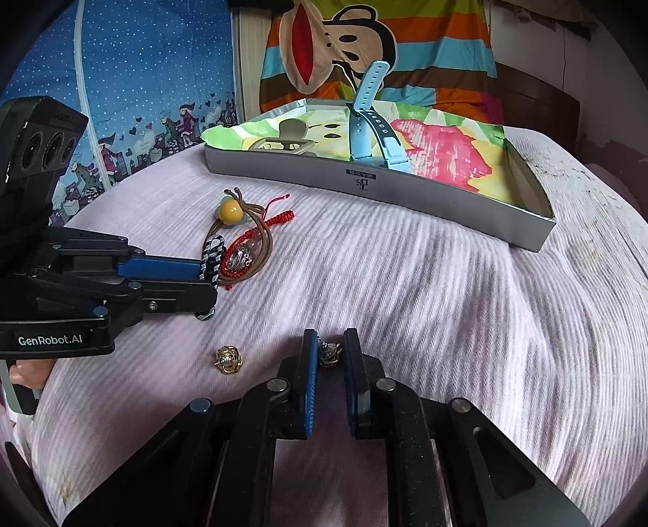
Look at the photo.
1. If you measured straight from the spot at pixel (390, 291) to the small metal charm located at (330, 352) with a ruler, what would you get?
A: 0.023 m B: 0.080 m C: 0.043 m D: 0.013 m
C
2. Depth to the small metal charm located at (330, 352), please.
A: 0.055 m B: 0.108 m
B
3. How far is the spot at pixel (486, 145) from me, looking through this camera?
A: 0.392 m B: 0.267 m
B
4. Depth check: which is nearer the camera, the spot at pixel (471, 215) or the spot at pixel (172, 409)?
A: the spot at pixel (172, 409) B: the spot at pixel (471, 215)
A
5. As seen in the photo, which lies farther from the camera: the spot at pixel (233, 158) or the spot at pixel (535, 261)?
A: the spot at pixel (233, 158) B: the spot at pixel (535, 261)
A
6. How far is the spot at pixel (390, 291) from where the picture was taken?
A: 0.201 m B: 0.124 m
B
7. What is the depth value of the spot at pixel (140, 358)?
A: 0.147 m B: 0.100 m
B
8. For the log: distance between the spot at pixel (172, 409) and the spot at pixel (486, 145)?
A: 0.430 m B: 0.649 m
A
